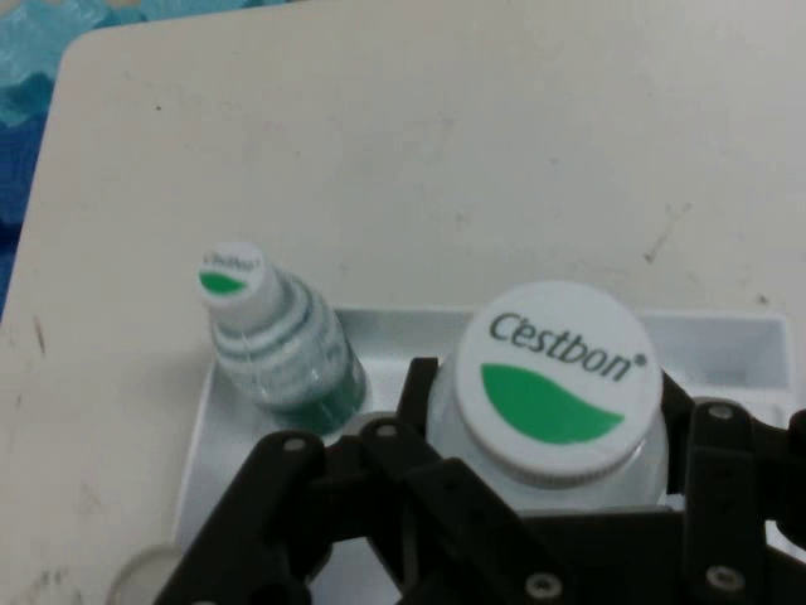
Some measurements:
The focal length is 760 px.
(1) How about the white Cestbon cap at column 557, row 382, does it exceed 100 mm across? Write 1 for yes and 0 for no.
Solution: 0
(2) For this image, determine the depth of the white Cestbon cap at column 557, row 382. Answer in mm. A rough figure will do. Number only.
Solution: 145
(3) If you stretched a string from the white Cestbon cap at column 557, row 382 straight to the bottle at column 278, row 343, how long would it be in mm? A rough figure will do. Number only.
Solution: 209
